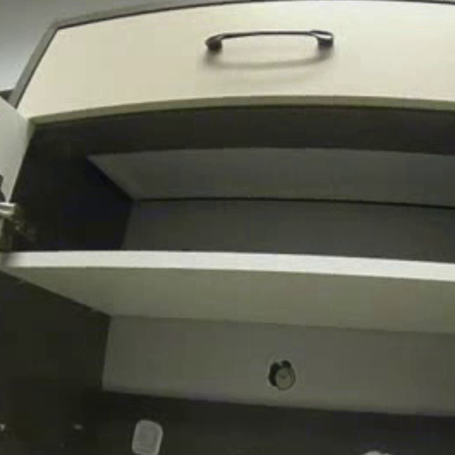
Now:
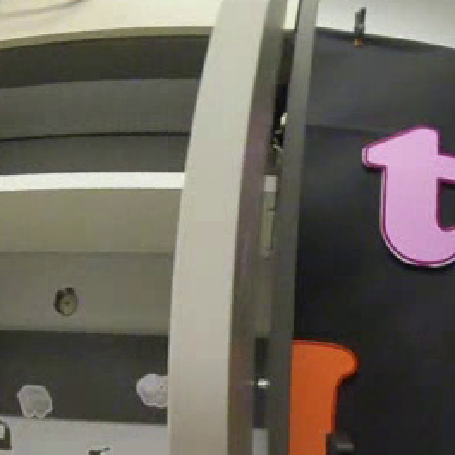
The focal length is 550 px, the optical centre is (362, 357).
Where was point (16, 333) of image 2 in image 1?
[221, 404]
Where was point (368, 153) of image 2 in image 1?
out of view
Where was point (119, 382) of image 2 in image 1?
out of view
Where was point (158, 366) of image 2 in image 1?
[382, 442]
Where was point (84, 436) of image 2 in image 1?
out of view
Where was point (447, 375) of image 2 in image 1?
out of view
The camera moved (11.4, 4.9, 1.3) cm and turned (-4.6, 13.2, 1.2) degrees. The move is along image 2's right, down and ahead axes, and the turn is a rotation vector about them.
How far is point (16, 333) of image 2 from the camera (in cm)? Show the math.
Same point in image 1: (221, 404)
Lens distortion: too large to triangulate
Depth ≈ 55.1 cm
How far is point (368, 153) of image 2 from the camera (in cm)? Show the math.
Same point in image 1: out of view, so can't triangulate
Depth ≈ 77.0 cm
